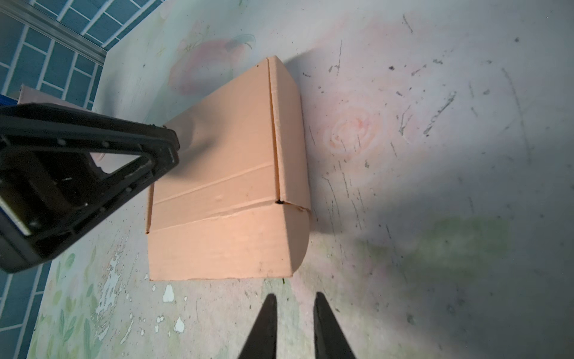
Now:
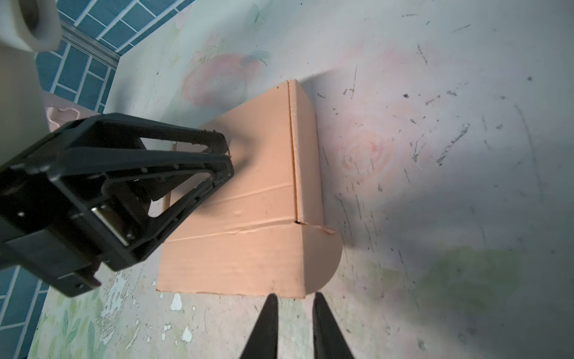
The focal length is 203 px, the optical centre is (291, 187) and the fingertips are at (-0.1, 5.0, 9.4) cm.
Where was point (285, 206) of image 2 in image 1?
[266, 187]
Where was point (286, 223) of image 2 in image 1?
[267, 204]
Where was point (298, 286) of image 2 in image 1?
[285, 265]
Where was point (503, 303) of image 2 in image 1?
[492, 271]
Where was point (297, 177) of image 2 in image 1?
[278, 156]
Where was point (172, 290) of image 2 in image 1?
[165, 278]
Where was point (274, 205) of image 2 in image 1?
[255, 187]
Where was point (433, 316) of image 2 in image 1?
[421, 289]
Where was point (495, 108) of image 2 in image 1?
[482, 73]
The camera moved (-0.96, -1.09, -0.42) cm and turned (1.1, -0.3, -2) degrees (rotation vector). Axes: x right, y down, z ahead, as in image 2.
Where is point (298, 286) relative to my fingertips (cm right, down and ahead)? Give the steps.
Same point in image 1: (285, 265)
Lens distortion: small
With the camera's turn undone = (285, 265) rotated by (-1.1, 0.3, 2) degrees = (283, 269)
Shift in y = 269 - 286 = -17 px
Pixels from centre = 269 - 187 = 82 px
Depth = (focal length × move down - pixels from centre × move ahead) / shift = (203 × (-1.09) - 82 × (-0.42)) / (-17) = (-221.27 - (-34.44)) / (-17) = -186.83 / (-17) = 11.0 cm
Right of the camera ≈ 0.3 cm
Down from the camera ≈ 5.0 cm
From the fingertips = (right, down, depth) - fingertips = (0.3, 5.0, 11.0) - (-0.1, 5.0, 9.4) = (0.4, 0.0, 1.6) cm
Between the fingers? maybe
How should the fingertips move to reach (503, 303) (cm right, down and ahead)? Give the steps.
Same point in image 1: (492, 271)
Lens distortion: small, but non-square pixels can throw off triangulation
Depth by eye ≈ 10.2 cm
Right of the camera ≈ 10.7 cm
Down from the camera ≈ 5.5 cm
From the fingertips = (right, down, depth) - fingertips = (10.7, 5.5, 10.2) - (-0.1, 5.0, 9.4) = (10.8, 0.5, 0.8) cm
Between the fingers? no
